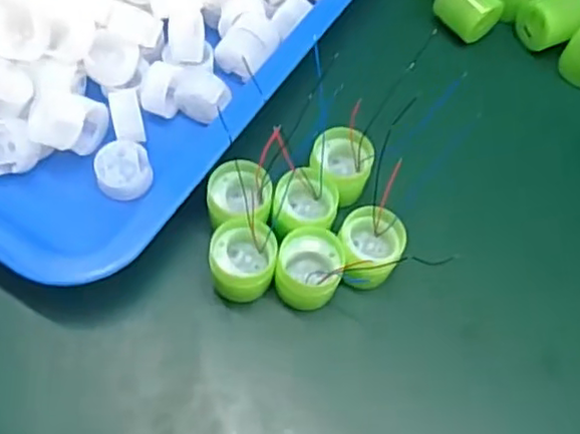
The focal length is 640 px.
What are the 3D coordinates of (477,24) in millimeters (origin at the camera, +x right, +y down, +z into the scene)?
(108, -111, 368)

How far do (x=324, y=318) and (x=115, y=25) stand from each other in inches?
7.07

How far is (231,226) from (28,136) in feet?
0.349

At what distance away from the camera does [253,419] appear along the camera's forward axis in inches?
10.66

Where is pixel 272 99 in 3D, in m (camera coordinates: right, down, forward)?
(-0.009, -0.059, 0.319)

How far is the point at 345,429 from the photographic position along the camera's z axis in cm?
27.0

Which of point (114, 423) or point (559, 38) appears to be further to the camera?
point (559, 38)

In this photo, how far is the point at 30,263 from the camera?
0.265 m

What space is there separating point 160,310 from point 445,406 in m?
0.134

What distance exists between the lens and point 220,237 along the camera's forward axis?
282mm

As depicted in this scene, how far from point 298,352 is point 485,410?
0.086 m

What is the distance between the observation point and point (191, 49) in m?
0.329

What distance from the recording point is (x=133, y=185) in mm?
305

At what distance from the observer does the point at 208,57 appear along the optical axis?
1.127ft

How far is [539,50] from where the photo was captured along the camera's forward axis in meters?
0.378

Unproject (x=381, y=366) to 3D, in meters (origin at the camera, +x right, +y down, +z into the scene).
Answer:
(0.041, 0.067, 0.285)

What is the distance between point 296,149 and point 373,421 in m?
0.142

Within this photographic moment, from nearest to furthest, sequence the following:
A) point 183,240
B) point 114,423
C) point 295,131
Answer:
point 114,423 < point 183,240 < point 295,131

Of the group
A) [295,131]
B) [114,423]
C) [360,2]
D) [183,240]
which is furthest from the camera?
[360,2]

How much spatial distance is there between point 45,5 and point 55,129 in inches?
2.41

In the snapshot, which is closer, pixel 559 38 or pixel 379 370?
pixel 379 370

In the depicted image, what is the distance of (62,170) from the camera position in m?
0.316
